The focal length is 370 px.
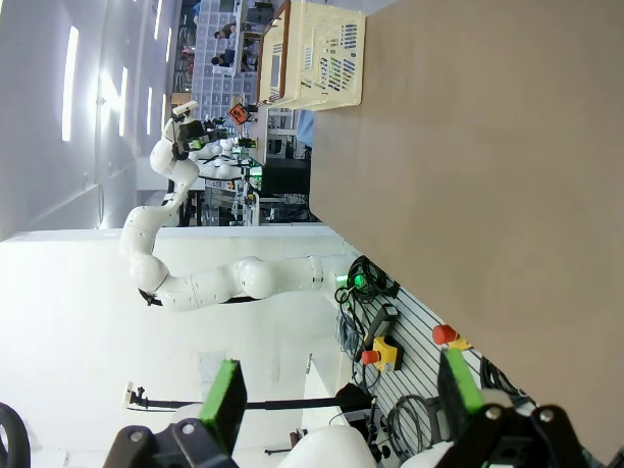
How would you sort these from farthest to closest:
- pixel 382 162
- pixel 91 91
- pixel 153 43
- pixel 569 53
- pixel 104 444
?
pixel 153 43 > pixel 91 91 > pixel 104 444 > pixel 382 162 > pixel 569 53

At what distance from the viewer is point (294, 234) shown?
2.112 m

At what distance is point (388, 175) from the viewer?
765mm

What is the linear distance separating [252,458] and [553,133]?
8.136 feet

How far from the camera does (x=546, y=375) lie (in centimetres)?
37.1

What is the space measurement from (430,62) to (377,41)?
24.3cm

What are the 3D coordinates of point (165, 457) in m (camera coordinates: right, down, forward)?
(-0.046, 0.070, 0.095)

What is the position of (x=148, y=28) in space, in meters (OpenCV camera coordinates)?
(-2.725, -3.460, 5.081)

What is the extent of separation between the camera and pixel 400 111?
0.708 m

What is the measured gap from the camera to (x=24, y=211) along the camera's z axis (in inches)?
82.09

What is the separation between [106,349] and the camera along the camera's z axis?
1.867 metres

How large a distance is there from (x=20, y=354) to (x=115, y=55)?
4037mm

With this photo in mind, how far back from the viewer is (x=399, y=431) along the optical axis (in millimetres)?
924

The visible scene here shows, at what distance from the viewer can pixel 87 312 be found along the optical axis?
180.9cm

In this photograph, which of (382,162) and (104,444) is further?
(104,444)

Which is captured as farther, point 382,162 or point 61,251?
point 61,251

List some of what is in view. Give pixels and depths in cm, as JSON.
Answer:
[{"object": "basket", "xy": [313, 49], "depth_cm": 80.6}, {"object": "emergency stop button", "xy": [375, 356], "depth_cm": 93.9}]

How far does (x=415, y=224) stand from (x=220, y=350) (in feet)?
5.524
